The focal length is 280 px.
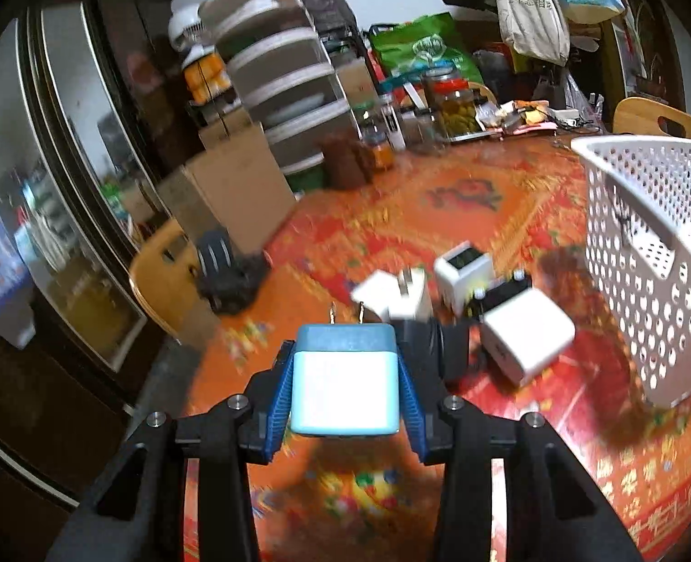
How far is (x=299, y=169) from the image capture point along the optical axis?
2.080 feet

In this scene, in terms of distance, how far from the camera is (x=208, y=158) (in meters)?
0.388

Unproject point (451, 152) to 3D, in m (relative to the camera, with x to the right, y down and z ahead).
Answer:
(0.234, -0.282, 0.546)

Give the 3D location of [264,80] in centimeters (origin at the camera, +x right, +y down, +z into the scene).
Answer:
(-18.0, -44.6, 49.4)

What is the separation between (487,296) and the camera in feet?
0.670

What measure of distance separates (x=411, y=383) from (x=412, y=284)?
0.479 ft

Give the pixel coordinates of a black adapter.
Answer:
[444,349]

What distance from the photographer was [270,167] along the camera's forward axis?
1.684 ft

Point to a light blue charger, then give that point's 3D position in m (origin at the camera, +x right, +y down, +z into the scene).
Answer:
[346,380], at (0.000, 0.034, 0.092)

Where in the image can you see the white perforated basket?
[648,226]

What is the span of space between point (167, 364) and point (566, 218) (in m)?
0.608

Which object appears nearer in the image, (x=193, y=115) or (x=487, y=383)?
(x=487, y=383)

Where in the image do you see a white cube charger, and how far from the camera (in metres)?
(463, 273), 0.223 metres

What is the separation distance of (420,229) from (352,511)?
0.341m

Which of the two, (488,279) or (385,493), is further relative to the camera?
(488,279)

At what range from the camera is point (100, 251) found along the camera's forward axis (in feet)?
1.748

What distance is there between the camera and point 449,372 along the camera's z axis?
0.181m

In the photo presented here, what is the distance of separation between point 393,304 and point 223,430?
171 millimetres

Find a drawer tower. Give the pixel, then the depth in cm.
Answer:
(285, 93), 53.5 cm

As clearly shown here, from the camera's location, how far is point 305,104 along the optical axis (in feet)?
1.844

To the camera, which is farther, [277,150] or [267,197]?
[277,150]

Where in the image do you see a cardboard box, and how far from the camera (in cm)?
[234, 194], 43.6 cm

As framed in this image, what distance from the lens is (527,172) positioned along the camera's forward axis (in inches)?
15.26
